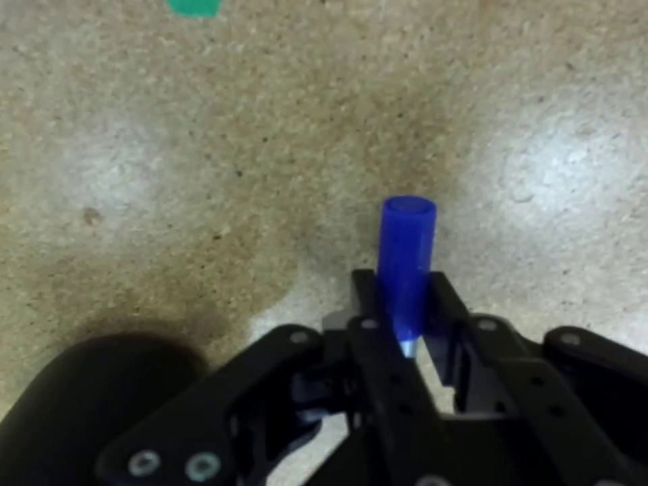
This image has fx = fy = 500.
camera-nearest of the surface at x=558, y=65 and the surface at x=608, y=289:
surface at x=558, y=65
measured depth of the surface at x=576, y=227 (centimeters):
18
the surface at x=566, y=23 camera depth (centimeters):
14
viewer distance to the surface at x=49, y=178 (centimeters):
17
